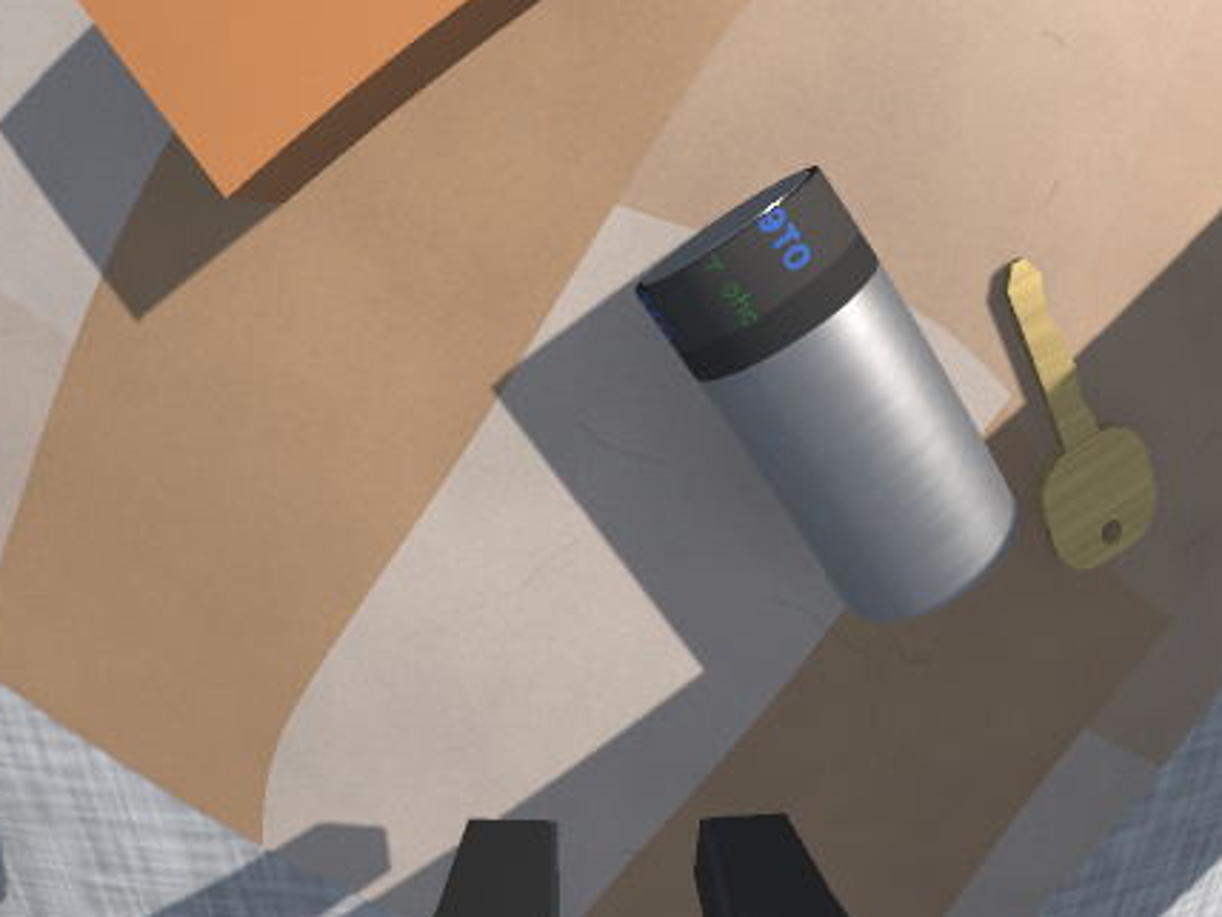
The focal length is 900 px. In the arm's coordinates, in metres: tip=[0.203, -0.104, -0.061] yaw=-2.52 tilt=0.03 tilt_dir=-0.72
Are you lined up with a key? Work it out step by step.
Key: at (1086, 452)
Where the gripper would land: (614, 730)
Error right in the image: about 0.069 m
Error up in the image: about 0.044 m
Image right, in the arm's axes = (cos(yaw), sin(yaw)) = (cos(-2.52), sin(-2.52)) = (-0.813, -0.582)
Image up, in the arm's axes = (-sin(yaw), cos(yaw)) = (0.582, -0.813)
Move = error right * image right + error up * image up = 0.069 * (-0.813, -0.582) + 0.044 * (0.582, -0.813) = (-0.030, -0.076) m
Goal = tip + move = (0.203, -0.104) + (-0.030, -0.076) = (0.173, -0.180) m
Distance to move = sqrt((-0.030)^2 + (-0.076)^2) = 0.082 m
Lined up (within 0.02 m)? 0.082 >= 0.02, so no
